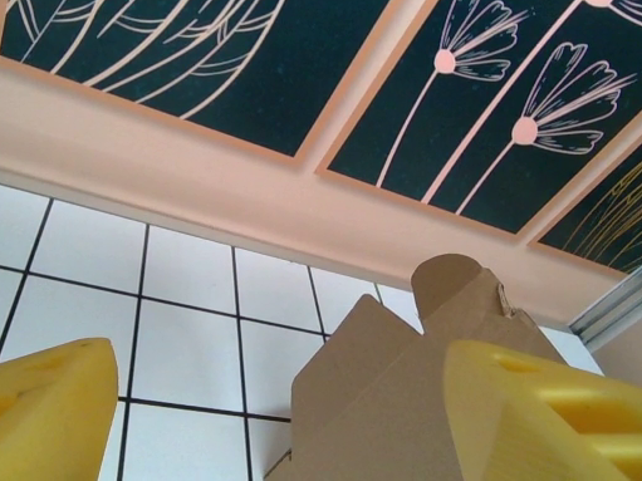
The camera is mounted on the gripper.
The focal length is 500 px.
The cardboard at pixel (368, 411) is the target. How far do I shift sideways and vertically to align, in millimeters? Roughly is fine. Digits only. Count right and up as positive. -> 54, -178
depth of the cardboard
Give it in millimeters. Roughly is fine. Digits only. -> 291
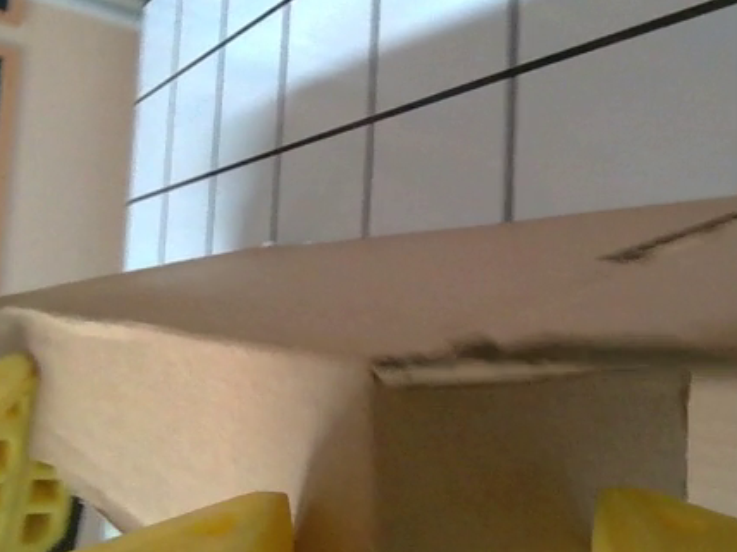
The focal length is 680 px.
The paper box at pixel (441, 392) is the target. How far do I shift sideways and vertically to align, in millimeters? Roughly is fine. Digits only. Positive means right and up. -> 0, 23
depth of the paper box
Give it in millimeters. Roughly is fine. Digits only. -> 82
